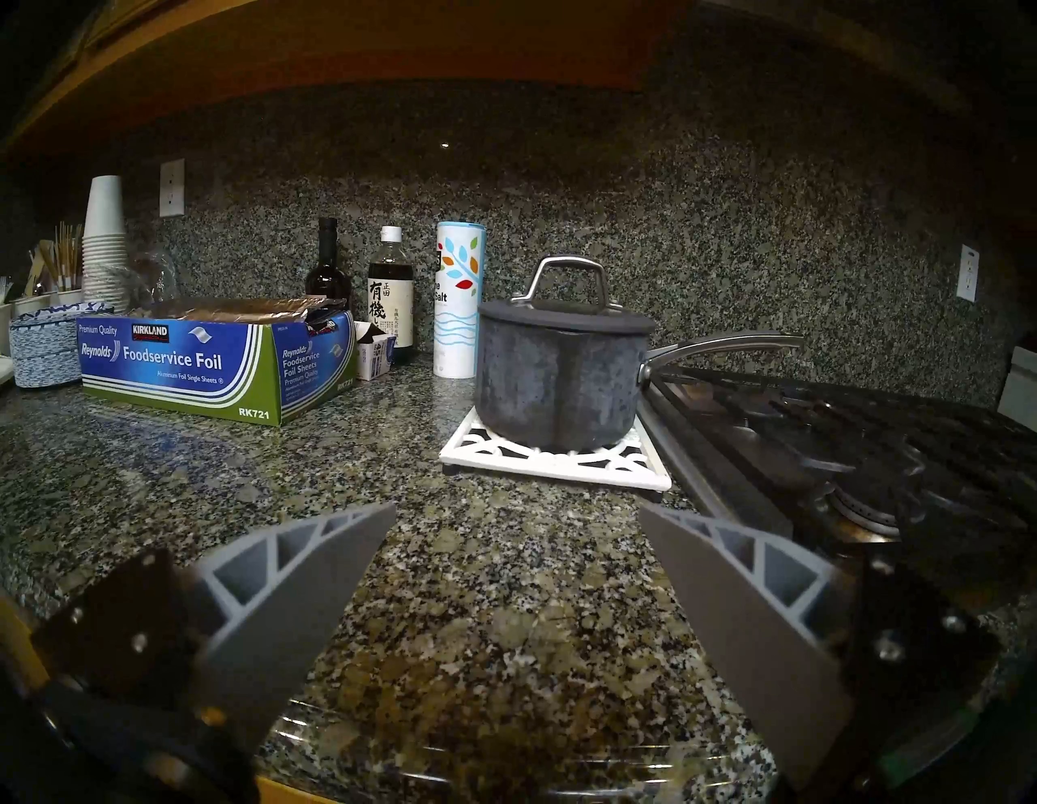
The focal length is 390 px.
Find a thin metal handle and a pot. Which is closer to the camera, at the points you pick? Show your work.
Thin metal handle: at (768, 339), depth: about 33.6 cm
Pot: at (556, 364), depth: about 28.6 cm
Compare the depths: 28.6 < 33.6
Answer: pot
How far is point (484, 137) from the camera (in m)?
0.59
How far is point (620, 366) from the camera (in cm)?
29.5
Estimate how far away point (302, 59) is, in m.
0.48
